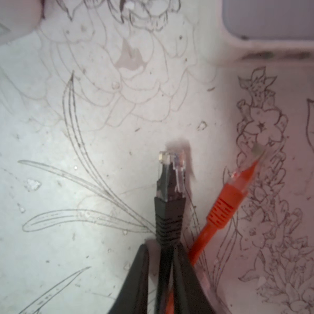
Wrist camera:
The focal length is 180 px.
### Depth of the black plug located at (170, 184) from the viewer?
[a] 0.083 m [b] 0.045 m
a

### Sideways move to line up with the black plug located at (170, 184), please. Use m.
0.006 m to the right.

